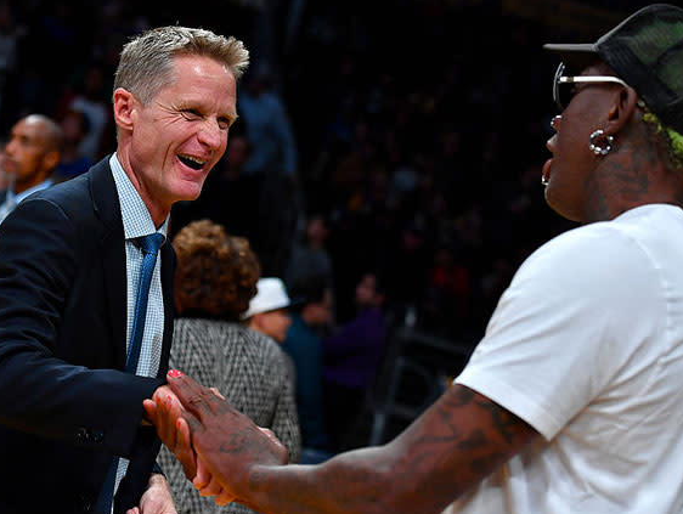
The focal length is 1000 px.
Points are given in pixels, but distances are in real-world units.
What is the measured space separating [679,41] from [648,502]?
796 millimetres

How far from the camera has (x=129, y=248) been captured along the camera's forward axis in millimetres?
2338

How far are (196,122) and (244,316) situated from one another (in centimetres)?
261

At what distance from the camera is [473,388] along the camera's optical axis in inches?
62.9

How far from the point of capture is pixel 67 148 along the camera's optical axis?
844 cm

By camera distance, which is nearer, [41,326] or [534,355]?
[534,355]

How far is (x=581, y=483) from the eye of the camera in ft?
5.40

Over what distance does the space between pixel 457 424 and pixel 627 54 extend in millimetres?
717

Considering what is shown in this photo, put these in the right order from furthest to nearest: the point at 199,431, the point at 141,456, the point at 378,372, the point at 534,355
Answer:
the point at 378,372 → the point at 141,456 → the point at 199,431 → the point at 534,355

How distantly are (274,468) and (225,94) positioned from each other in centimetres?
108

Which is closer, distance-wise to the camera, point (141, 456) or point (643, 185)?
point (643, 185)

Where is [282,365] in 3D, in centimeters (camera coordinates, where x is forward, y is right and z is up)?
(393, -23, -43)

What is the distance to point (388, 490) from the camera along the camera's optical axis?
1.61 m

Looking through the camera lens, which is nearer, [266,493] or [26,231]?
[266,493]

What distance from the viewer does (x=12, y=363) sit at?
1.98 m

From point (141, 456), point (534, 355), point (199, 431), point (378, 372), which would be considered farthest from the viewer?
point (378, 372)

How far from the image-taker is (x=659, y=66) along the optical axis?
174cm

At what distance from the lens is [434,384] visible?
819 centimetres

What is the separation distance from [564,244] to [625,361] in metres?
0.21

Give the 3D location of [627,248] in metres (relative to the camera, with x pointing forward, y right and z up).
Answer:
(1.63, 0.47, 0.01)

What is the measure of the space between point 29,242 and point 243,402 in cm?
168

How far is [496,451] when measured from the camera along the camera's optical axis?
159cm

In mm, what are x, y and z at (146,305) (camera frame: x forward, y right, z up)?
(2339, -459, -114)
